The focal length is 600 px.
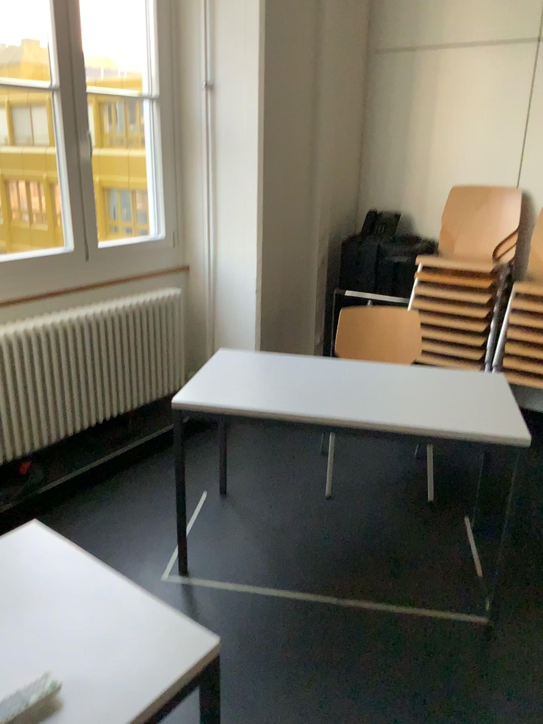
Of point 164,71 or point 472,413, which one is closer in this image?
point 472,413

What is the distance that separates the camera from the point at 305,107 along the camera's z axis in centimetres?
340

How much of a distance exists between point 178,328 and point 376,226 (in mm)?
1452

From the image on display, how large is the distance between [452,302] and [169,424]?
1.76 m

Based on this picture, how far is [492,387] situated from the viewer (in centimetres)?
223

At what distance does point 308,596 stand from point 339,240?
2397 mm

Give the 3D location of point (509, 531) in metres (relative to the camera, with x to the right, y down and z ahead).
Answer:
(0.93, 0.69, 2.35)

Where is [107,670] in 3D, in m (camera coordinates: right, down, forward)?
(-0.27, 0.53, 1.01)

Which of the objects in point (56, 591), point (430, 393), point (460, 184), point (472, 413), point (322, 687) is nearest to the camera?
point (56, 591)

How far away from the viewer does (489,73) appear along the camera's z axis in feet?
11.1

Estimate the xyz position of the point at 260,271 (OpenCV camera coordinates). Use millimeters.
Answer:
(-57, -465, 3391)

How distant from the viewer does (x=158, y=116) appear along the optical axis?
134 inches

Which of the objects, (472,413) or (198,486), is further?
(198,486)

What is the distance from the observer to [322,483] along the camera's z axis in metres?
2.95

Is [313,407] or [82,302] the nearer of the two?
[313,407]

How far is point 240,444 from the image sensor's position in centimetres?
332

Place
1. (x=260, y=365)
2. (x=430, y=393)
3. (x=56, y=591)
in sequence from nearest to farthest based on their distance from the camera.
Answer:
(x=56, y=591), (x=430, y=393), (x=260, y=365)

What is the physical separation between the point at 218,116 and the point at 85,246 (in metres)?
1.01

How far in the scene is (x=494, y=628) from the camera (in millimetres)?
2096

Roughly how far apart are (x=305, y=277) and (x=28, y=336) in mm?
1714

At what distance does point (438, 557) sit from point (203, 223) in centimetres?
220

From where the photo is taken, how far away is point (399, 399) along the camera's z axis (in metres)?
2.16

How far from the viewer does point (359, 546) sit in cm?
251
